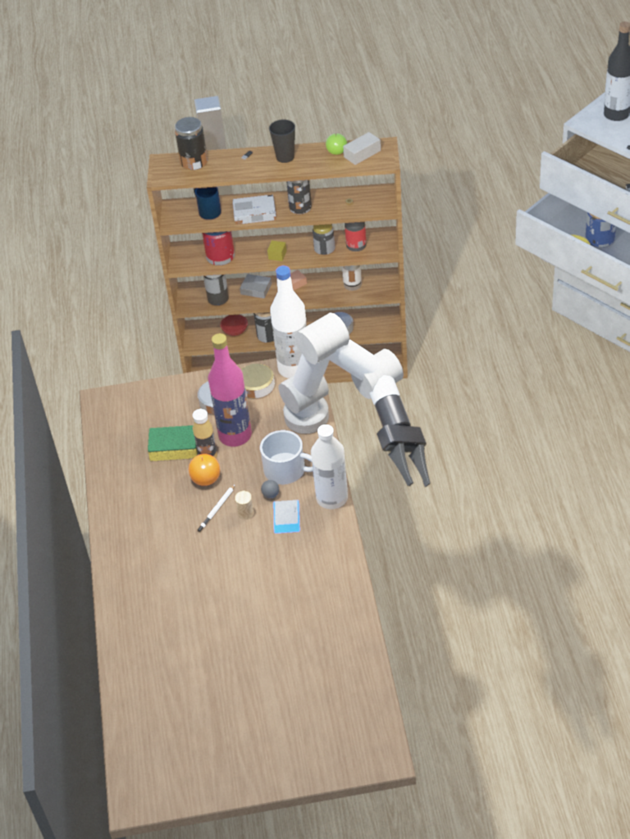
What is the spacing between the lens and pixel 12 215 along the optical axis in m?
5.413

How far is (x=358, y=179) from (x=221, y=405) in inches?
94.31

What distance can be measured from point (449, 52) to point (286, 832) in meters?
3.404

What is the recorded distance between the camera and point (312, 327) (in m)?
3.024

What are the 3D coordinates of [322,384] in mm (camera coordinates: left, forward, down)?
(-17, 3252, -77)

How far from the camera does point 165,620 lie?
2.994 meters

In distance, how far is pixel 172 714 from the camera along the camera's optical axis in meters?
2.846

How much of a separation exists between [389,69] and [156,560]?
10.825 feet

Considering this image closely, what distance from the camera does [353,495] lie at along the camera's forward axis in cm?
440.6

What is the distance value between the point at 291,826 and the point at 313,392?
1.176 metres

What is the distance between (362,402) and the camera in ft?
15.280

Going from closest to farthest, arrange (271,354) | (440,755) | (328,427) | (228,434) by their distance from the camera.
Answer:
(328,427) → (228,434) → (440,755) → (271,354)

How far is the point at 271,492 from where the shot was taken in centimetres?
316.5

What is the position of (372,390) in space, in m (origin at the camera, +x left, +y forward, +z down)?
(-0.120, 3.112, -0.061)

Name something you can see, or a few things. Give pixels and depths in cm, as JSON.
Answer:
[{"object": "bottle", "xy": [203, 434], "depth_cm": 320.4}, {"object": "card", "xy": [286, 516], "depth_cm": 315.3}]

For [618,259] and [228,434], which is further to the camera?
[618,259]

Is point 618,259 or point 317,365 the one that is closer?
point 317,365

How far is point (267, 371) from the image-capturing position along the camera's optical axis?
11.162 feet
